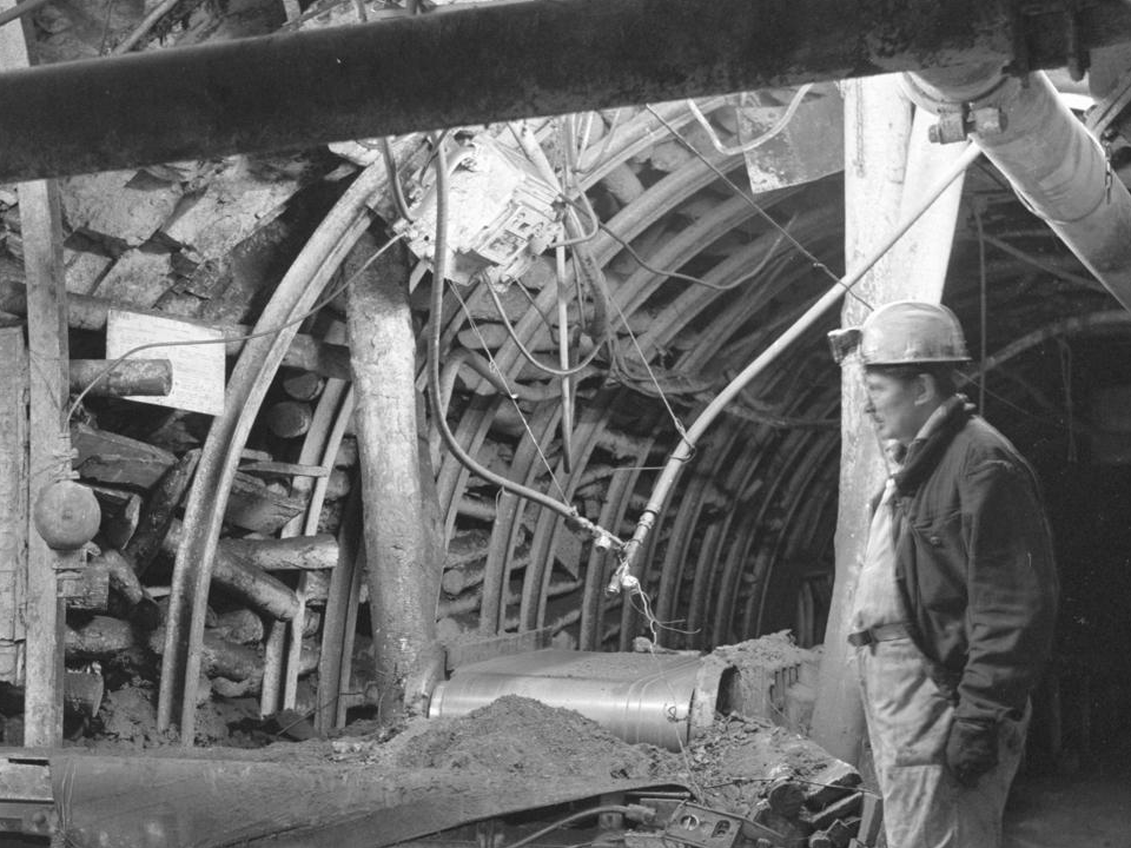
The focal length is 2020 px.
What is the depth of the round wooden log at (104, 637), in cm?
901.6
